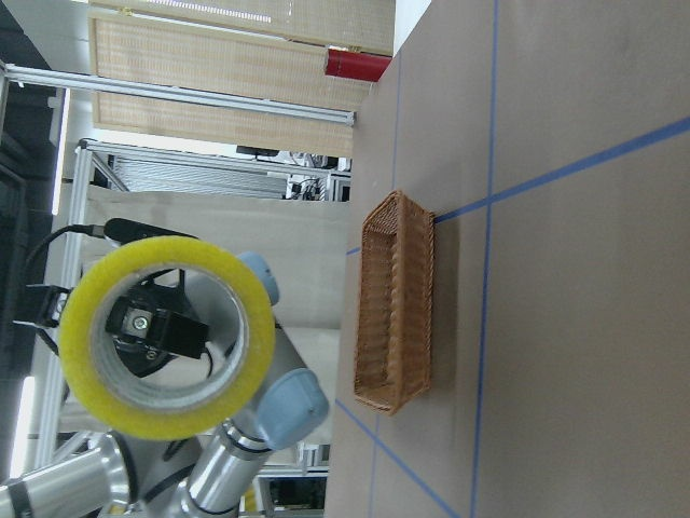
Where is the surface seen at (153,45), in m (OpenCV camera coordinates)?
(-0.648, -0.715, 1.681)

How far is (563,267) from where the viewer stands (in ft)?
1.543

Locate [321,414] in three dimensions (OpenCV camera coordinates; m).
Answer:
(-0.026, 0.174, 0.549)

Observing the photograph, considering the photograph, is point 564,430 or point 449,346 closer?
point 564,430

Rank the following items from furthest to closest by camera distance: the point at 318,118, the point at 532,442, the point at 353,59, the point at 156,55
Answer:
the point at 156,55 → the point at 318,118 → the point at 353,59 → the point at 532,442

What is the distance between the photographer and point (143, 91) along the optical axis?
1273 millimetres

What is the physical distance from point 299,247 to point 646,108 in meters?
1.595

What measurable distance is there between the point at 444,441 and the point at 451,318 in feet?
0.547

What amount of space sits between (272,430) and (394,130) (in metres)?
0.703

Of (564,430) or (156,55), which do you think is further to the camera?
(156,55)

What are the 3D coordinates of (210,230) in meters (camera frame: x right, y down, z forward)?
(-0.503, -0.101, 1.864)

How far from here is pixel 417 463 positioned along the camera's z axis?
757 millimetres

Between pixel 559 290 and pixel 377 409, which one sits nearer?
pixel 559 290

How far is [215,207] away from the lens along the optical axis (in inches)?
73.98

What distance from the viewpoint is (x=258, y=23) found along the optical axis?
175.3cm

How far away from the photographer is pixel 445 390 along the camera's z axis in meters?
0.688

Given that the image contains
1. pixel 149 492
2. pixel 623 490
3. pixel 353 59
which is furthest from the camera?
pixel 353 59

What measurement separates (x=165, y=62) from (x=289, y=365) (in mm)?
1506

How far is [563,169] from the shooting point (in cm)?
48.3

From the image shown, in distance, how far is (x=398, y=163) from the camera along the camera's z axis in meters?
0.987

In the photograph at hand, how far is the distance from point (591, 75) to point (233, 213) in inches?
62.04

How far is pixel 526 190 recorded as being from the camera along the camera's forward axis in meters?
0.542

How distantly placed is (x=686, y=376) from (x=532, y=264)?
0.201 m
